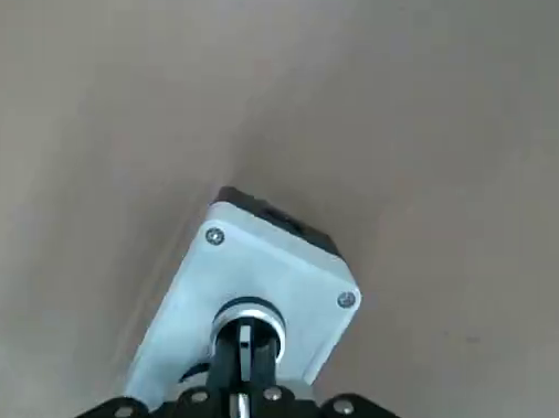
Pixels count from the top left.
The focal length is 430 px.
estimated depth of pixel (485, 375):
25.3 cm.
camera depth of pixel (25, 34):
20.1 cm.
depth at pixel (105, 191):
22.0 cm.
